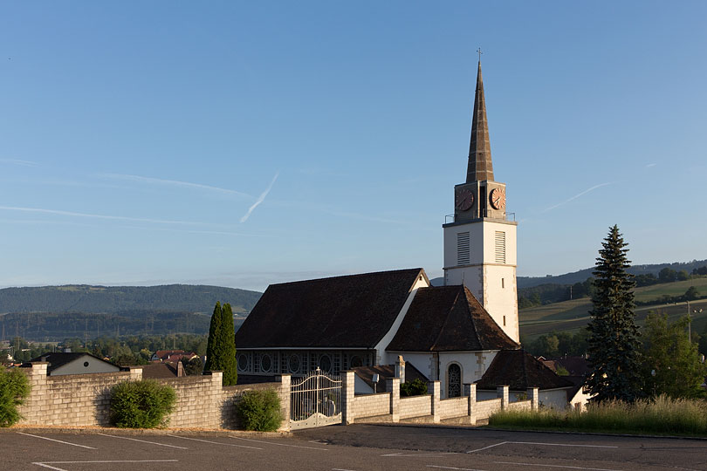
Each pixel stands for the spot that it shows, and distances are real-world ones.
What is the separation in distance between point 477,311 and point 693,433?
2271 cm

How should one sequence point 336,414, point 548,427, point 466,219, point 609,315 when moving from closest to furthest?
point 548,427, point 336,414, point 609,315, point 466,219

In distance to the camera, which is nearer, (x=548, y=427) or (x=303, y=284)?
(x=548, y=427)

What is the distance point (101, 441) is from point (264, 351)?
35.6 m

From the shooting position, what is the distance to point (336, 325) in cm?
4734

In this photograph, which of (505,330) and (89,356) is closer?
(505,330)

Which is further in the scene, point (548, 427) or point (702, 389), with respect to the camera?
point (702, 389)

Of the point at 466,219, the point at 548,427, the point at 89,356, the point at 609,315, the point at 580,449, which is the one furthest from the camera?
the point at 89,356

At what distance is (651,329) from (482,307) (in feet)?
41.8

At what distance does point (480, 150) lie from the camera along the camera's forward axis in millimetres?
50469

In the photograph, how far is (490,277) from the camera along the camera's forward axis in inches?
1850

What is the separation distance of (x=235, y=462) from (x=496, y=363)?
1060 inches

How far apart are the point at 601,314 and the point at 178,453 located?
105ft

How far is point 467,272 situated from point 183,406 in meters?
29.5

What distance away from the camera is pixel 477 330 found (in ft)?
133

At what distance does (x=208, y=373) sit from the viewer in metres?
23.8

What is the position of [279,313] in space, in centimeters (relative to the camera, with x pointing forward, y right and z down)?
(5431, -565, 598)

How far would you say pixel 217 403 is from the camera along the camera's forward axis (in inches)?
891

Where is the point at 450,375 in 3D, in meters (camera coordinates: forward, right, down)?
(39.59, 5.43, 7.82)

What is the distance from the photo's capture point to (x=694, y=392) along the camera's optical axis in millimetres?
46156

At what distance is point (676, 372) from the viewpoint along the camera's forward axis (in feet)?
148

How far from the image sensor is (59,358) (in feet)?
199

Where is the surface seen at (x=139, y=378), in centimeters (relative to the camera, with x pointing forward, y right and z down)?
(2056, -621, 414)
